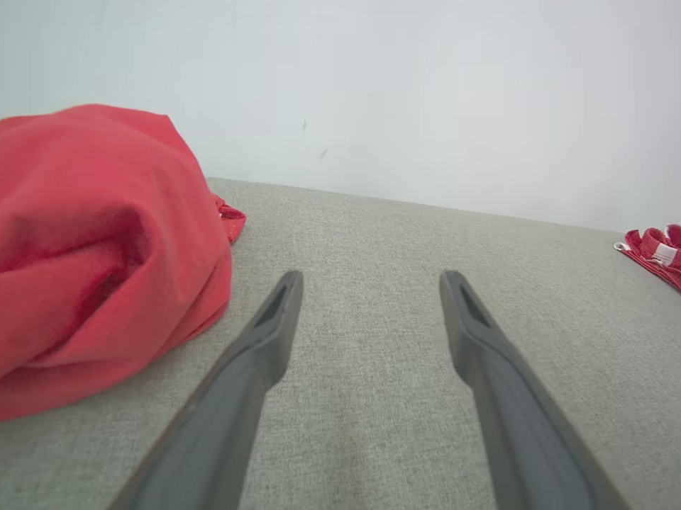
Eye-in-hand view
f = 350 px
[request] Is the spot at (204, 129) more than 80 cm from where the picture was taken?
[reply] no
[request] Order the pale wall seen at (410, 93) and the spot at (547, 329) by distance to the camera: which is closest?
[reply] the spot at (547, 329)
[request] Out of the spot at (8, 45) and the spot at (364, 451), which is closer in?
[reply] the spot at (364, 451)
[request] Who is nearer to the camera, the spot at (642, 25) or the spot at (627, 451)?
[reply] the spot at (627, 451)
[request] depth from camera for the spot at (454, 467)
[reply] 15.4 cm
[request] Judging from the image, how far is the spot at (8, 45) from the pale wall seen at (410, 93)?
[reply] 45.4 cm
